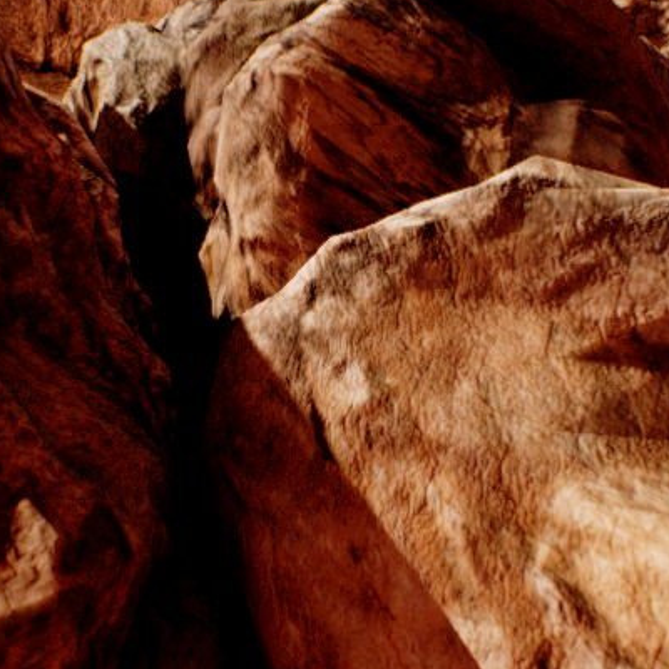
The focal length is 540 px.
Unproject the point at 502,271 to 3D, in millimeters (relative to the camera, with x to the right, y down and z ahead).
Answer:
(1538, -579, 4927)

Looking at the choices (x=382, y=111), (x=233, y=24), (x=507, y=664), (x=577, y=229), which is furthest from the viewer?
(x=233, y=24)

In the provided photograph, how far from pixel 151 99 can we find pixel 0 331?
918cm

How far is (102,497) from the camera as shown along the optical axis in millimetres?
3992

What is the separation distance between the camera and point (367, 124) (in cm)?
825

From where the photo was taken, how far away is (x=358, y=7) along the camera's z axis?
927 centimetres

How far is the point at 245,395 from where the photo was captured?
5.20 metres

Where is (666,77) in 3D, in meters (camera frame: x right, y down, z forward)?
(7.52, -5.84, 12.18)

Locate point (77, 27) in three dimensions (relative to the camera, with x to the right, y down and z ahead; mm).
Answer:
(-13047, -15589, 26693)

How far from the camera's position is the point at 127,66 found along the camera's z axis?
1233cm

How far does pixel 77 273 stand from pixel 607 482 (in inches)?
224

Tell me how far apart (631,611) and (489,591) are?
3.22ft

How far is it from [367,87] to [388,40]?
4.32 feet

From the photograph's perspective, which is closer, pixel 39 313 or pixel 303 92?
pixel 39 313

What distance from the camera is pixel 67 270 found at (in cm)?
587

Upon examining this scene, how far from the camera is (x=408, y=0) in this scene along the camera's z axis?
9613 millimetres

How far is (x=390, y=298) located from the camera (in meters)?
5.15

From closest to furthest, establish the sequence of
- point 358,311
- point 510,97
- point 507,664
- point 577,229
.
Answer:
point 507,664
point 577,229
point 358,311
point 510,97

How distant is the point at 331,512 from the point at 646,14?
122ft

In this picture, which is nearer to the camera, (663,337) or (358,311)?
(663,337)

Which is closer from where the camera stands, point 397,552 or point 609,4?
point 397,552

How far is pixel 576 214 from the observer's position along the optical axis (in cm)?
462

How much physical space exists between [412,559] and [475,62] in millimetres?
8564
